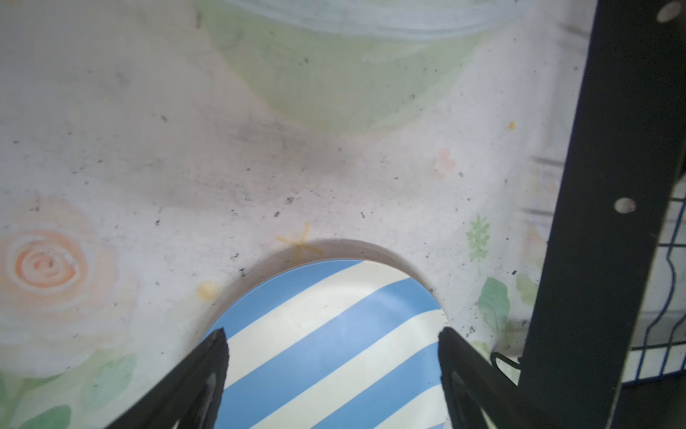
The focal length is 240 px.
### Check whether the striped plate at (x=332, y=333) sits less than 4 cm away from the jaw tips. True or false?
false

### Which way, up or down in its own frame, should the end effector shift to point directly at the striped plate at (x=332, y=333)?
down

